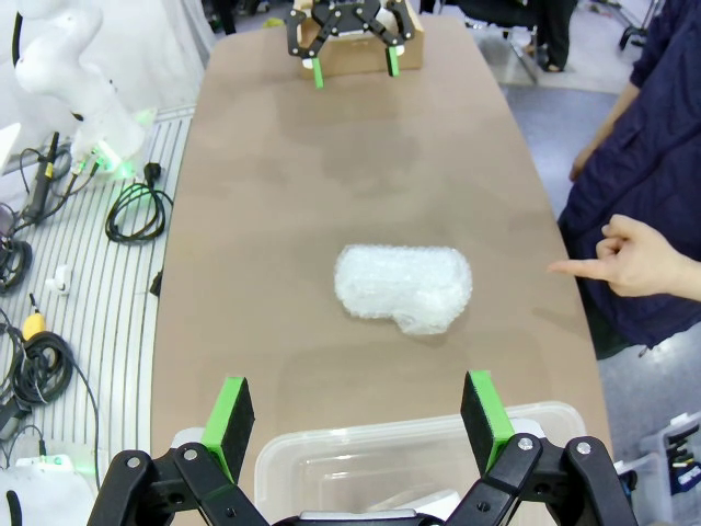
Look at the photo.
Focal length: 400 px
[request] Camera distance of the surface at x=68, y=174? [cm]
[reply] 83.7
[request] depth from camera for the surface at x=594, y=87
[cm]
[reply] 201.3
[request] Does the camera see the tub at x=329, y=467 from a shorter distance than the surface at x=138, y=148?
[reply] Yes.
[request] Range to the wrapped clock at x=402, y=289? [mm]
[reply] 437
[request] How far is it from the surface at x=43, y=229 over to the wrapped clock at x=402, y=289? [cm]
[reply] 89.4
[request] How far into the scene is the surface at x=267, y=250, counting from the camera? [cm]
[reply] 55.7
